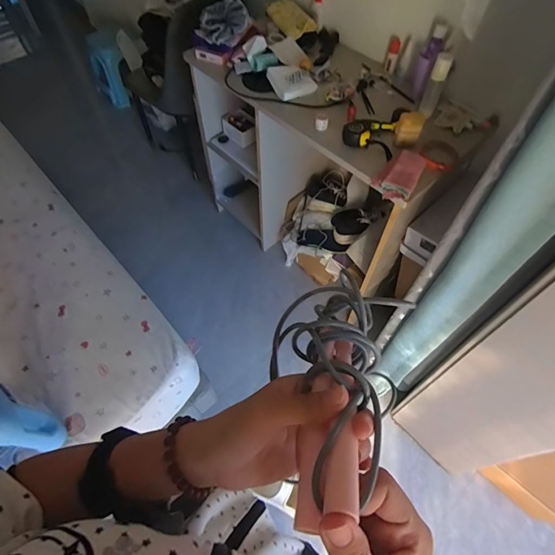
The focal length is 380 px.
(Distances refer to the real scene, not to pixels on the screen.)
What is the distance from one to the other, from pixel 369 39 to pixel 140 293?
1055mm

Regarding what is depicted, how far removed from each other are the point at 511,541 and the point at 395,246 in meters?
0.966

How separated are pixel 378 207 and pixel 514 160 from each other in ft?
3.132

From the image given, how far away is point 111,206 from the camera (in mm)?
1965

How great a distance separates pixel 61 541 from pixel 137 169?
2.074 metres

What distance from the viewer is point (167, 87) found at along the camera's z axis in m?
1.506

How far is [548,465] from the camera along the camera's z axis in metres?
1.147

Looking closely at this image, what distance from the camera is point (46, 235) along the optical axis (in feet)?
3.777

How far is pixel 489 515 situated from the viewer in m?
1.185

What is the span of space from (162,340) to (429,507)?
3.365ft

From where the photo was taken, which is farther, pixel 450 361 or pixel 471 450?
pixel 471 450

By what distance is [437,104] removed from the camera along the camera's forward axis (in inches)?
40.89

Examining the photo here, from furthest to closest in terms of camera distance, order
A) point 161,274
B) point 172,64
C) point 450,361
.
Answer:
point 161,274
point 172,64
point 450,361

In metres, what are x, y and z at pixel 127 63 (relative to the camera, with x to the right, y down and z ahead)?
(-0.778, -1.111, 1.948)

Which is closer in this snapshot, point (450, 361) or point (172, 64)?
point (450, 361)

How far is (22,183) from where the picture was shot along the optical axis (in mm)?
1271

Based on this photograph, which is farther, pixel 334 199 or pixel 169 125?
pixel 169 125

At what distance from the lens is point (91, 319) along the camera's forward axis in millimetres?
1029

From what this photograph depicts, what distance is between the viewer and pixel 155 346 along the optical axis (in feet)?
3.220

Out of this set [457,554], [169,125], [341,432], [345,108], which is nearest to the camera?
[341,432]

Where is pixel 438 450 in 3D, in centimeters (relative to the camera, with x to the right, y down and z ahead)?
(52.9, 57.0, 123.7)

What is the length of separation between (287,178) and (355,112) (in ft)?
1.478

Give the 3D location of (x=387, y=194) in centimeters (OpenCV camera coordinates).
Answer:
(26.0, -19.5, 88.6)
